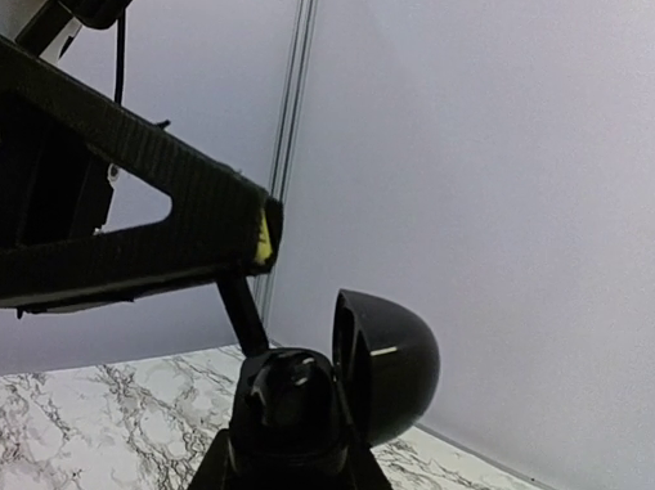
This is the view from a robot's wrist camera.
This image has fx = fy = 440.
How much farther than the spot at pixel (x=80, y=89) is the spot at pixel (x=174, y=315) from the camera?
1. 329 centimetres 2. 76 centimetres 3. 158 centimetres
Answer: 2
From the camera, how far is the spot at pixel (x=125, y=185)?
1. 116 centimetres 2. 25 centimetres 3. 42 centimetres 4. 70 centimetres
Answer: 4
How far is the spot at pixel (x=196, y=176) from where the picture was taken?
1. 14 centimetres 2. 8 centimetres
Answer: 2
